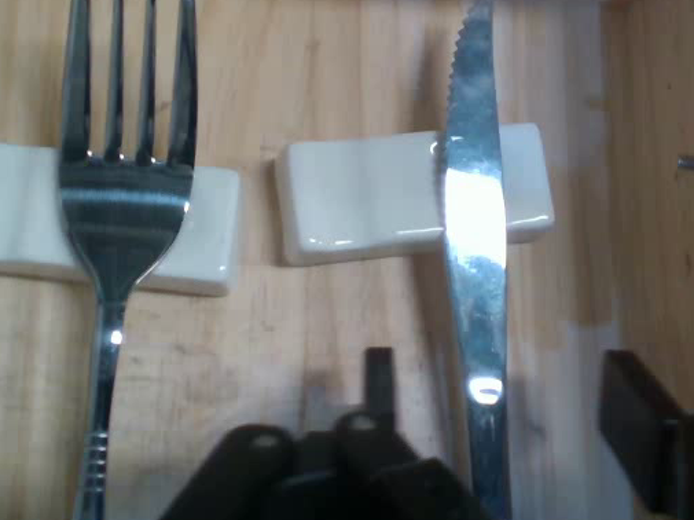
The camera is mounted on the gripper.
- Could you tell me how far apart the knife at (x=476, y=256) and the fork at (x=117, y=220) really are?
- Best guess: 95 millimeters.
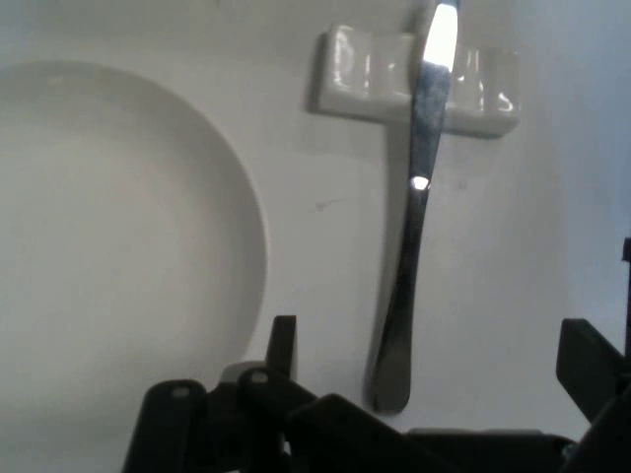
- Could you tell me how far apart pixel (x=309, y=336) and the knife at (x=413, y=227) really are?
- Best guess: 76 millimeters.
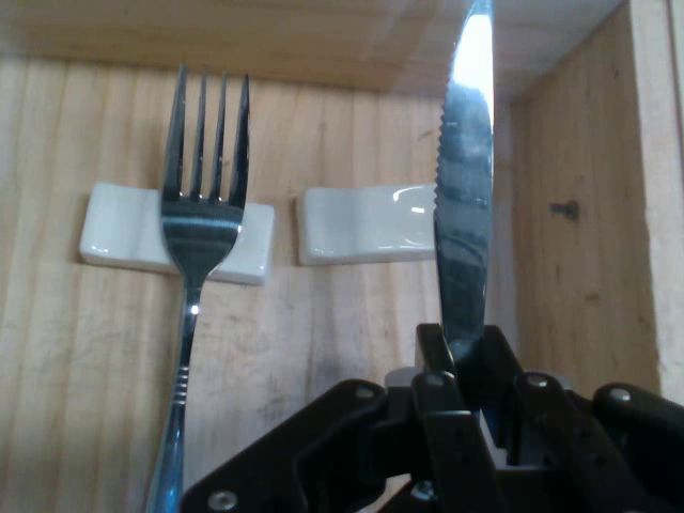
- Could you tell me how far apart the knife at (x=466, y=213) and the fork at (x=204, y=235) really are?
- Best guess: 127 millimeters.
